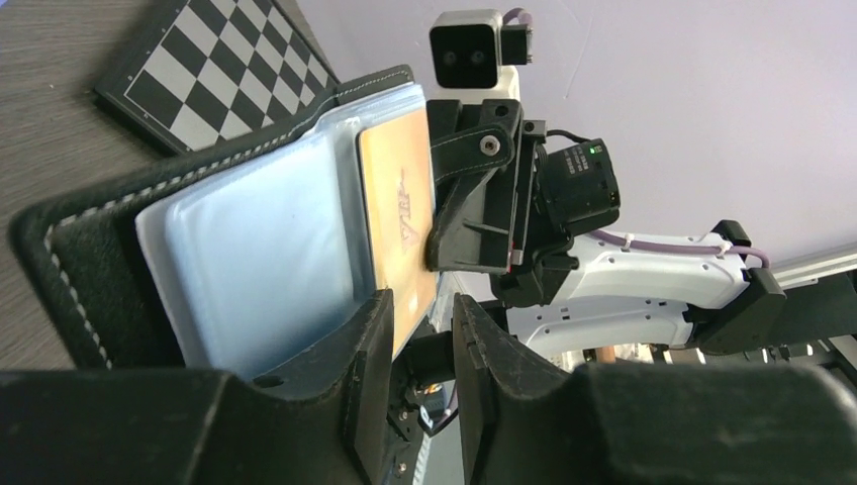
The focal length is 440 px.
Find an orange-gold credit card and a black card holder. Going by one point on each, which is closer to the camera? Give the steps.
Orange-gold credit card: at (394, 146), depth ≈ 15.8 cm
Black card holder: at (73, 234), depth ≈ 7.3 cm
Comparison: 7.3 < 15.8
Closer to the camera: black card holder
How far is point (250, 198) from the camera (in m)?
0.103
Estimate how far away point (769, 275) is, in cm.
40.0
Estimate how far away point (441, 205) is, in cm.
21.0
